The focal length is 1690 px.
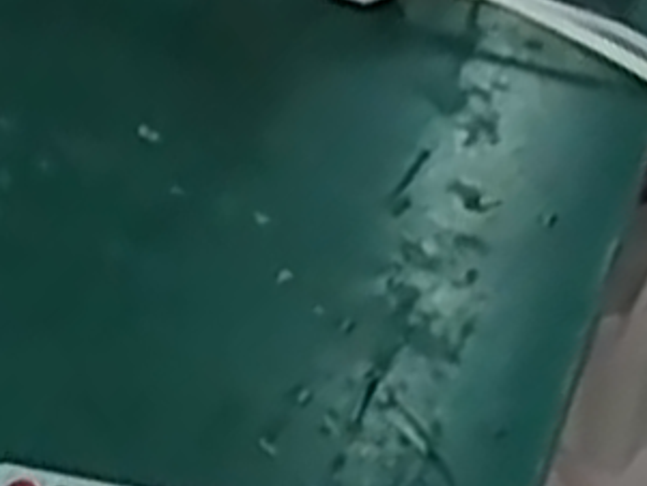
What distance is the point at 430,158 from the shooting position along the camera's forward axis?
1.795 feet

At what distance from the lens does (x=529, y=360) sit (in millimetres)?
477

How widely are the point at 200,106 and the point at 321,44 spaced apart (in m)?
0.051

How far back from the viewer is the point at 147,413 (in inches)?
18.27

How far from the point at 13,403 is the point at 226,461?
62 millimetres

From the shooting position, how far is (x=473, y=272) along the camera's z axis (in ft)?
1.654

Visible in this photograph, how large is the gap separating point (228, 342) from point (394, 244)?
65 mm

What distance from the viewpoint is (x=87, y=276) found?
499 millimetres

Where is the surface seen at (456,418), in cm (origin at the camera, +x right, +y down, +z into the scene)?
(3.6, 4.8, 46.7)

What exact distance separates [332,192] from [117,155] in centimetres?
6.9

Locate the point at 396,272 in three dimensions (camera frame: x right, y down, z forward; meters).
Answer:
(0.021, 0.009, 0.505)

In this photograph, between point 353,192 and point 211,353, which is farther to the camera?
point 353,192

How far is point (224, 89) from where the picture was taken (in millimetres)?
572

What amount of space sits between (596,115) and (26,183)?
18.8cm

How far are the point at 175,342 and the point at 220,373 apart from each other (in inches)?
0.68

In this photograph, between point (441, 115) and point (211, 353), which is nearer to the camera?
point (211, 353)

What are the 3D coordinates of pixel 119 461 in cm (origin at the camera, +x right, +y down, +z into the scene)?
(-5.5, 5.8, 44.9)

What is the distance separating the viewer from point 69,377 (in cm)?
47.3

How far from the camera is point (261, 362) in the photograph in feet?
1.568

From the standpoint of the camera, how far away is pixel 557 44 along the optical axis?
0.579 metres
